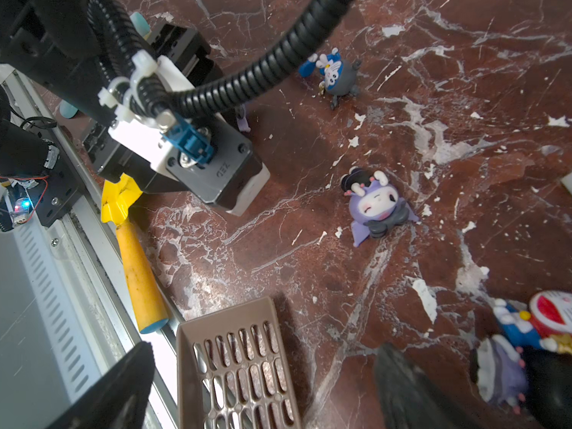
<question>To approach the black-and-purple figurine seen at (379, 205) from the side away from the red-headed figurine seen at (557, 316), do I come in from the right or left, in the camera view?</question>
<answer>left</answer>
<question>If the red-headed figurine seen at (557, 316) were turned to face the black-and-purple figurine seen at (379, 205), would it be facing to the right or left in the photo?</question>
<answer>left</answer>
